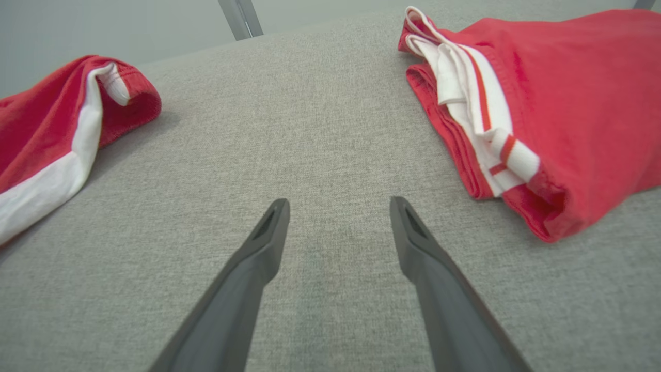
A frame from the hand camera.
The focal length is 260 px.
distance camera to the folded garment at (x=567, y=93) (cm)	13
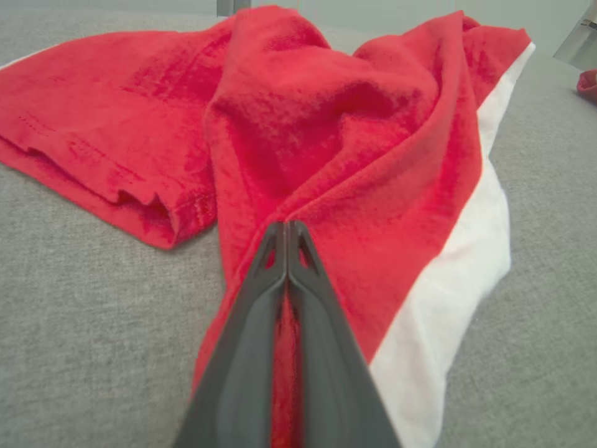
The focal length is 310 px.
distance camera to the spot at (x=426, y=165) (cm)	14
